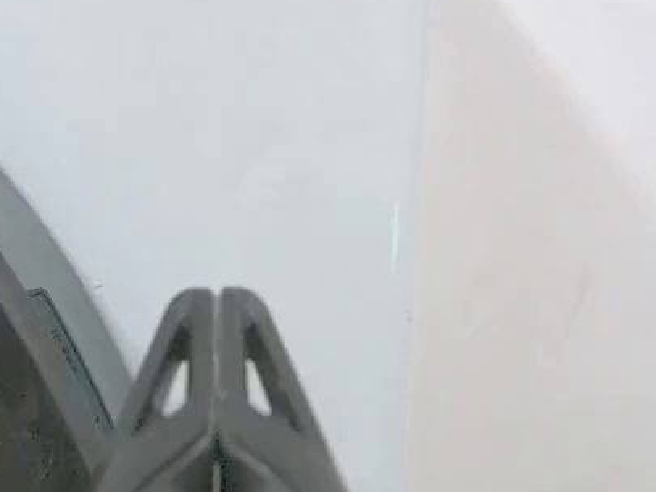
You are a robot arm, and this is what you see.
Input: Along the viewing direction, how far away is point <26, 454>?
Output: ~181mm
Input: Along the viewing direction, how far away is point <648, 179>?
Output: ~710mm
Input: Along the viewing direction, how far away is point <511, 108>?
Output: ~705mm
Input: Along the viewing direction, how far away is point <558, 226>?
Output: ~720mm
